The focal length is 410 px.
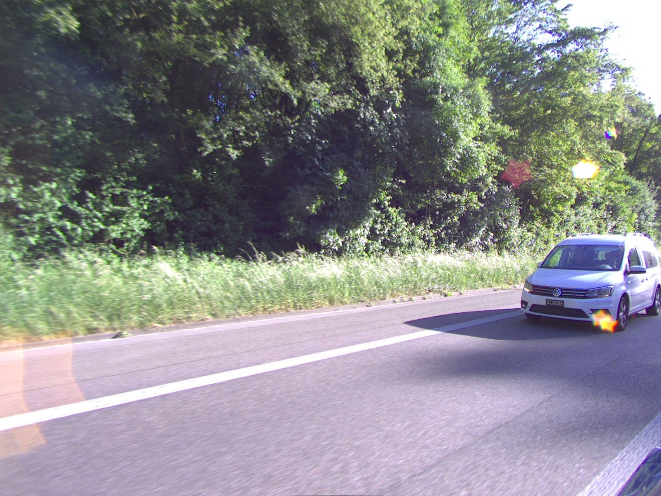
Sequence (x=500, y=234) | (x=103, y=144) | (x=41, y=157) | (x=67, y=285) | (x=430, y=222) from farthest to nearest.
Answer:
(x=500, y=234) > (x=430, y=222) > (x=103, y=144) > (x=41, y=157) > (x=67, y=285)

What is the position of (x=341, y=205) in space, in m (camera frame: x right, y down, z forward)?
(0.35, -1.31, 13.12)

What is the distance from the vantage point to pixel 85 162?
10.9 meters

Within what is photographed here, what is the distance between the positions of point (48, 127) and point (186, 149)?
3.30 m

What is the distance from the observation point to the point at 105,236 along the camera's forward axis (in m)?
9.85

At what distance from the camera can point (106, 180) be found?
33.8ft

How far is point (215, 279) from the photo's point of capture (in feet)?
29.6

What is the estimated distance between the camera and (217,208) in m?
12.3

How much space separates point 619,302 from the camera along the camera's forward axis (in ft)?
23.8

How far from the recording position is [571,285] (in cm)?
747

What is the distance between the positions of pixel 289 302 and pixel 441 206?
12495mm

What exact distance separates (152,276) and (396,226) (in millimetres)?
10384

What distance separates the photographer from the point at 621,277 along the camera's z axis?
24.5 feet

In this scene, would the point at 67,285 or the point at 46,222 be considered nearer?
the point at 67,285

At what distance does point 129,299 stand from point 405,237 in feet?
37.8

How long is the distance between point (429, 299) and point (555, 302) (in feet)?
12.4

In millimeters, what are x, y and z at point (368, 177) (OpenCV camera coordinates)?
(1258, -2246, 13567)

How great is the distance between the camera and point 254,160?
13.1m

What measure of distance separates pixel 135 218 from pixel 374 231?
29.9 ft

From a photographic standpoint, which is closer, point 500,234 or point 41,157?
point 41,157

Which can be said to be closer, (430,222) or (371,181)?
(371,181)

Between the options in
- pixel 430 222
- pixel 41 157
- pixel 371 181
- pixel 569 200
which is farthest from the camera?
pixel 569 200

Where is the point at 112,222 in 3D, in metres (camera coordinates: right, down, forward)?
(-5.48, -0.62, 10.44)
